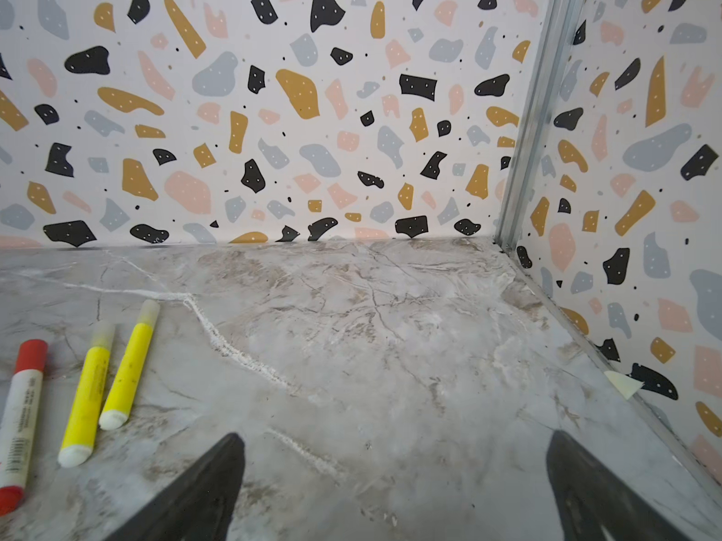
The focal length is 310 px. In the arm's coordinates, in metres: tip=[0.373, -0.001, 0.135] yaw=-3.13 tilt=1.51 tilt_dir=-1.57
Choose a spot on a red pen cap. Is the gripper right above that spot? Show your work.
Red pen cap: at (32, 356)
Spot straight below the gripper: below the image
Gap right in the image ~ -0.284 m
Gap up in the image ~ 0.129 m
Image right, in the arm's axes = (cos(yaw), sin(yaw)) = (cos(-3.13), sin(-3.13)) = (-1.000, -0.012)
Image up, in the arm's axes = (-sin(yaw), cos(yaw)) = (0.012, -1.000)
Move = gap right * image right + gap up * image up = -0.284 * (-1.000, -0.012) + 0.129 * (0.012, -1.000) = (0.286, -0.126) m
New position = tip + move = (0.373, -0.001) + (0.286, -0.126) = (0.659, -0.127) m
Length of the move = sqrt(0.286**2 + (-0.126)**2) = 0.313 m
Lined up (within 0.02 m)? 0.313 >= 0.02, so no
